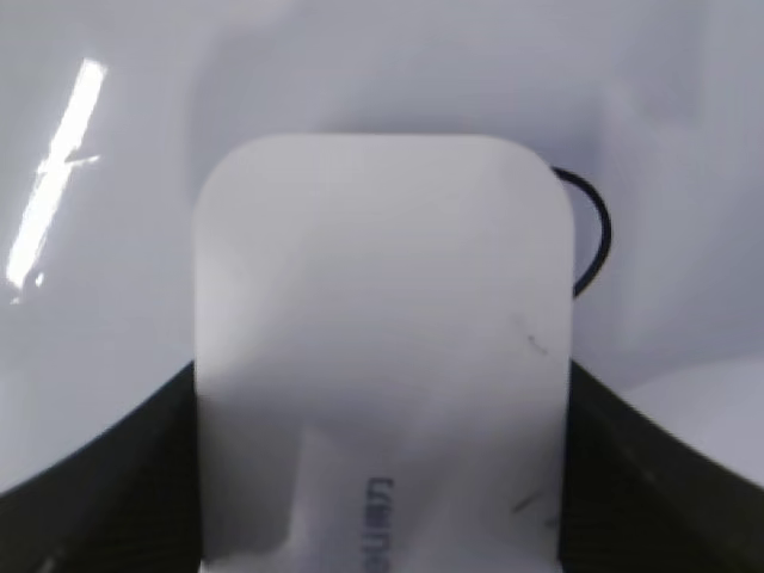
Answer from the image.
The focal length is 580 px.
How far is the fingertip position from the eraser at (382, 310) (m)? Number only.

0.031

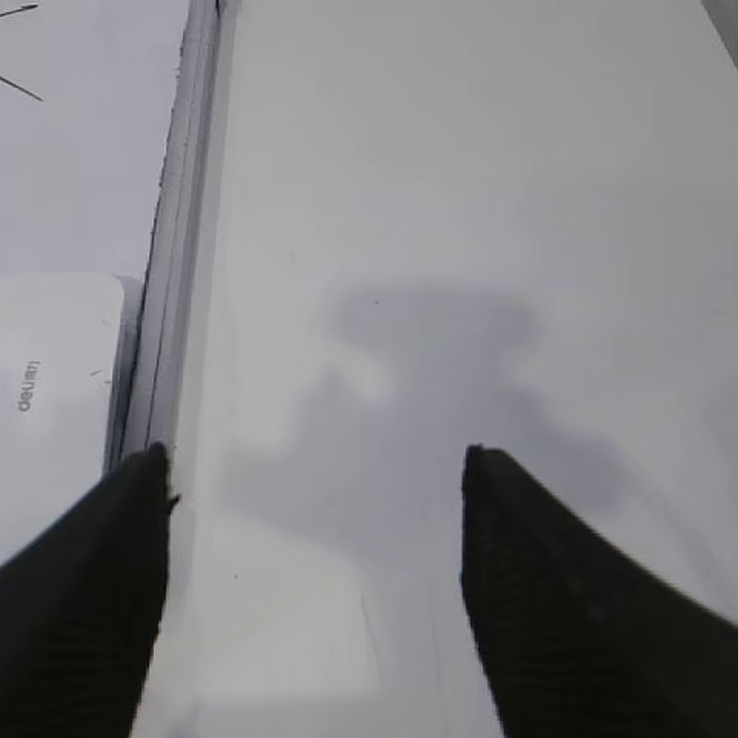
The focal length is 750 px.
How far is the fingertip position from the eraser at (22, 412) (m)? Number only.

0.200

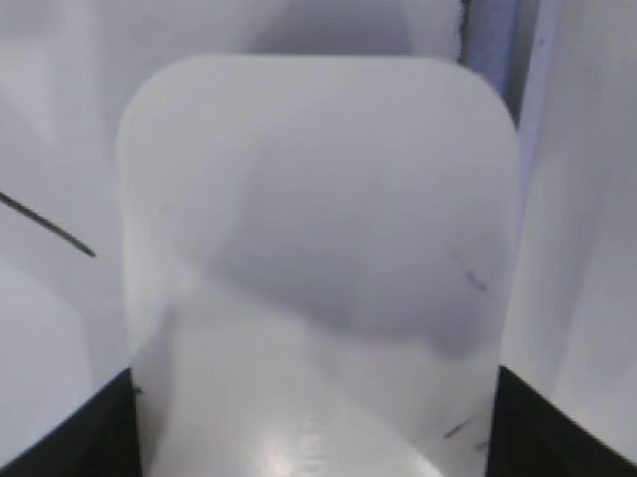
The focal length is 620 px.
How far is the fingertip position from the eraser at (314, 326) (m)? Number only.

0.027

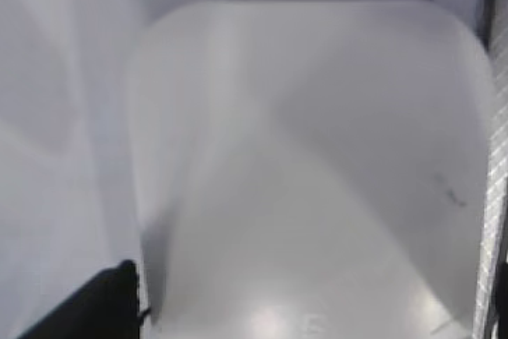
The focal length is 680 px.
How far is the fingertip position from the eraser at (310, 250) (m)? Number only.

0.011

